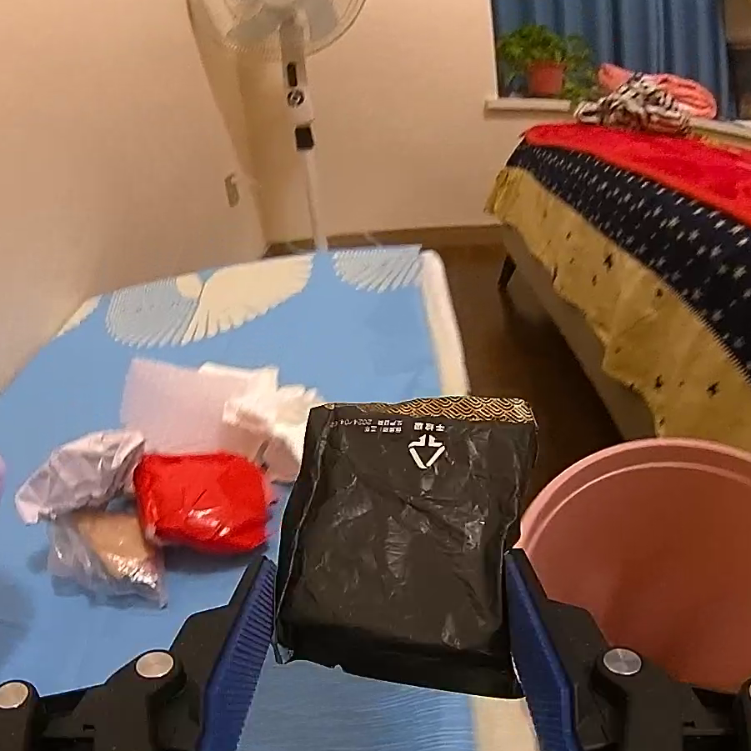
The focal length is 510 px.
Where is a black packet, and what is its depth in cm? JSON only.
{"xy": [403, 513], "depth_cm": 13.1}
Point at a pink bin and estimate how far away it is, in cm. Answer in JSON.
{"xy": [708, 563], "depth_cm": 31.0}
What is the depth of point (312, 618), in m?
0.116
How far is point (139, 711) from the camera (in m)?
0.063
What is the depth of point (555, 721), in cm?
7.1
